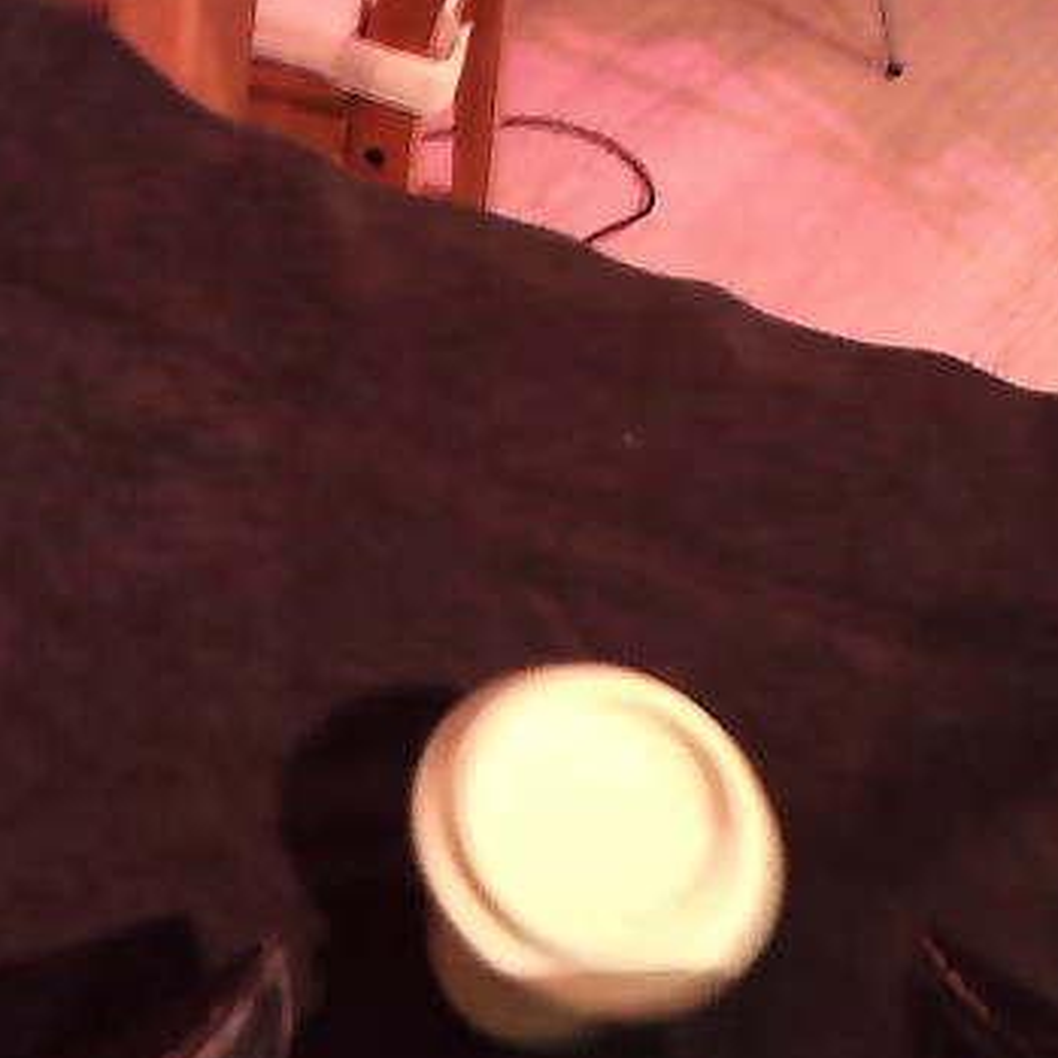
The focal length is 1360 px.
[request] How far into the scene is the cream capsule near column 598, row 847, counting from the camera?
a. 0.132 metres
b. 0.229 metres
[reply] a
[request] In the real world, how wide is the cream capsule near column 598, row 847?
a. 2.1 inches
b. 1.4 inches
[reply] b
